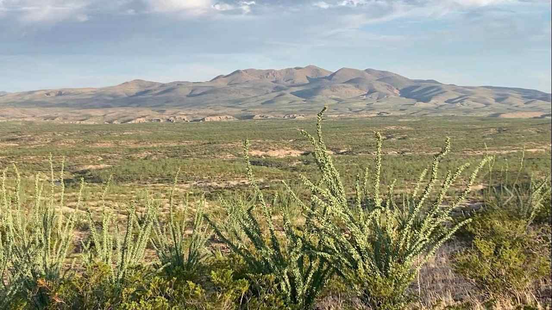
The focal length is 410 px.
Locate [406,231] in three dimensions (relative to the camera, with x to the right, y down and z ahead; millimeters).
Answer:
(1056, 620, 3322)

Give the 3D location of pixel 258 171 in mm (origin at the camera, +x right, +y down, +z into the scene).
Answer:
(-1100, 1020, 25219)

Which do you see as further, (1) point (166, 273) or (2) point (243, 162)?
(2) point (243, 162)

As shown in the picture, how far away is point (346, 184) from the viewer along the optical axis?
66.4ft

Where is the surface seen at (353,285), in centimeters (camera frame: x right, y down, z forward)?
(61, 102, 321)

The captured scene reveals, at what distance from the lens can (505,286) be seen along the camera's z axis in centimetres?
384

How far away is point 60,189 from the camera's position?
41.6 feet

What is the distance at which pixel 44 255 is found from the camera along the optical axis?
3.93 metres

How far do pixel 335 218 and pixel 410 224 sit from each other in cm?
431

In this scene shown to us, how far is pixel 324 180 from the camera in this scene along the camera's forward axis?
10.8ft

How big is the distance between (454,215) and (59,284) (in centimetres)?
953

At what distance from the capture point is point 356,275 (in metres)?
3.29

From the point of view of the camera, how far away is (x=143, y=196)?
13383 millimetres

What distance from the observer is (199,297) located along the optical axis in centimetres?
310

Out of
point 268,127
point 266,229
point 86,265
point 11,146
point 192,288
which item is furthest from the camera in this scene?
point 268,127

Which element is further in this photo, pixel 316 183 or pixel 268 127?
pixel 268 127

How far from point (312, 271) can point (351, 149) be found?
1505 inches

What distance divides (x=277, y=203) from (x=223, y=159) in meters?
22.7

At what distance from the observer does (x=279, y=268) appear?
11.5 ft

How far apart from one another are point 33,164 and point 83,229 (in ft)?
60.3

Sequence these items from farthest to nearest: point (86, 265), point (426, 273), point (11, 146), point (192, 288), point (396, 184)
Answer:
point (11, 146)
point (396, 184)
point (426, 273)
point (86, 265)
point (192, 288)

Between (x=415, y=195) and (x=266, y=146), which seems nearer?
(x=415, y=195)

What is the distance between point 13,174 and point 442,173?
21.4m
